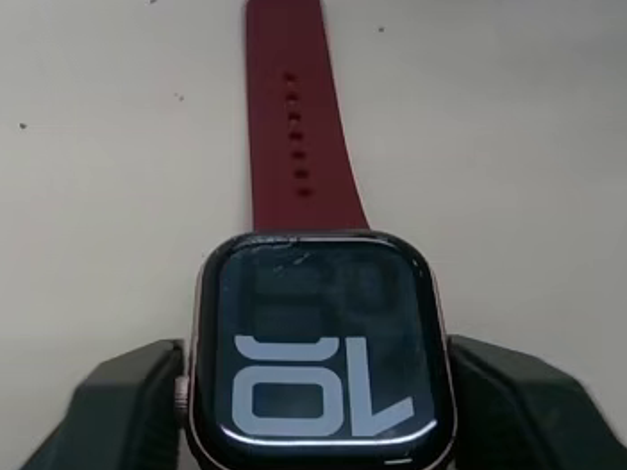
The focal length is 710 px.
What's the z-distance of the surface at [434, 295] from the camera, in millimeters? 102mm
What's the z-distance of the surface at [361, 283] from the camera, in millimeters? 101mm
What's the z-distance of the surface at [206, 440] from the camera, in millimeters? 86mm
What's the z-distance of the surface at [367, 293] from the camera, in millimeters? 99mm
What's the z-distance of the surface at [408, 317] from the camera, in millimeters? 97mm
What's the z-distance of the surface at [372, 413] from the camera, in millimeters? 87mm
